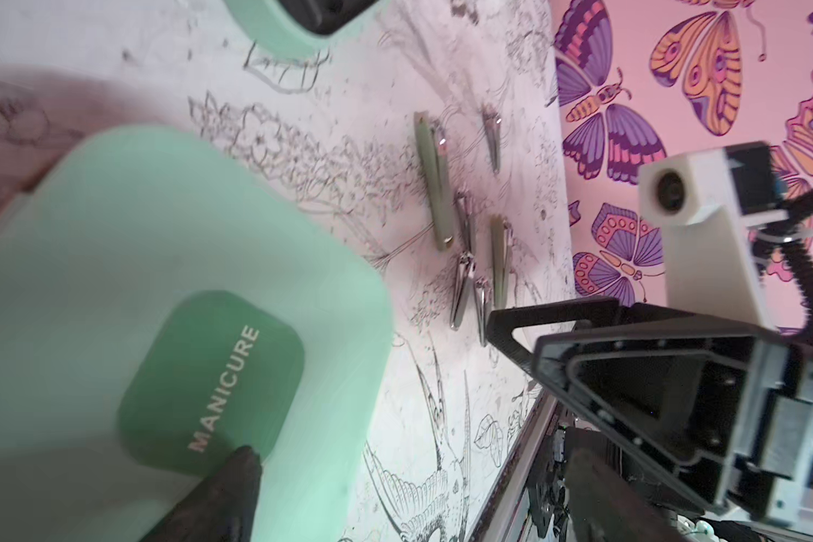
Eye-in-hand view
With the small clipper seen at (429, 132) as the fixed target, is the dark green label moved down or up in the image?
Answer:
Up.
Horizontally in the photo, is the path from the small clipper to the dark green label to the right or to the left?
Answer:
Left.
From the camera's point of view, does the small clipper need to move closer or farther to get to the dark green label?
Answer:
Closer.
